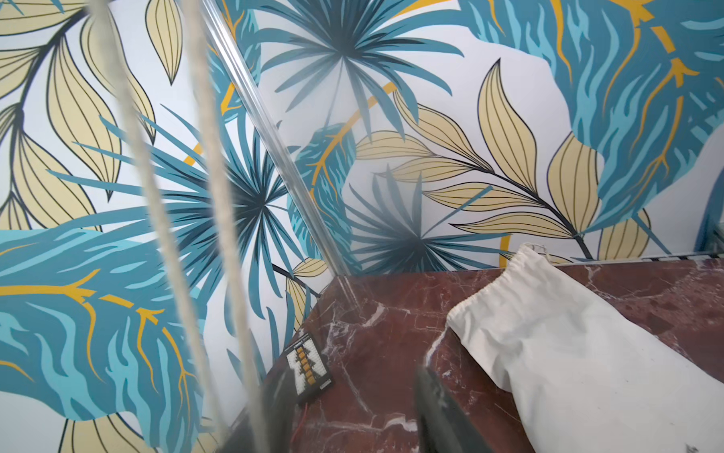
Ranking point 118,189 and point 287,199 by depth, the farther comes out as point 287,199.
The depth of point 153,419 is 40.9 cm.
Point 379,444 sits 36.8 cm from the camera.
